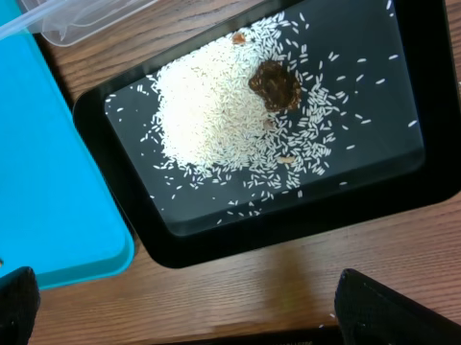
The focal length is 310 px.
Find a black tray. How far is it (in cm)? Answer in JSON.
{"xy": [420, 175], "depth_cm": 26.4}
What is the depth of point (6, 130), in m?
0.323
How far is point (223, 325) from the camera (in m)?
0.377
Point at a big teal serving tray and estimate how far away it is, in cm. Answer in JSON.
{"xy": [6, 168], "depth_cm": 34.3}
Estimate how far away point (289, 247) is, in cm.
32.0
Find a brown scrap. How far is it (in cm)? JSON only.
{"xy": [275, 82], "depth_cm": 23.8}
